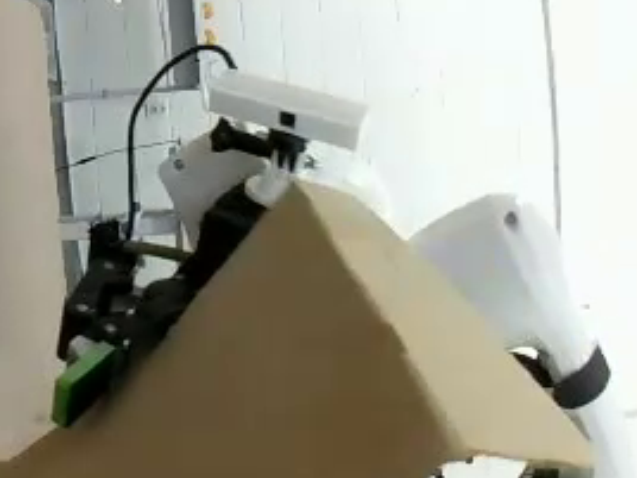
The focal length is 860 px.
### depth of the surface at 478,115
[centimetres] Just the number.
411.4

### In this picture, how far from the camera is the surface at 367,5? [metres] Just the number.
4.026

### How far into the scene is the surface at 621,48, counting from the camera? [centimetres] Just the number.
412.7

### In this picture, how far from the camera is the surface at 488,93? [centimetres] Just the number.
410.8

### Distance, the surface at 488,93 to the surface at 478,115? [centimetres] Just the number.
11.6

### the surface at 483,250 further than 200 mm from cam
yes

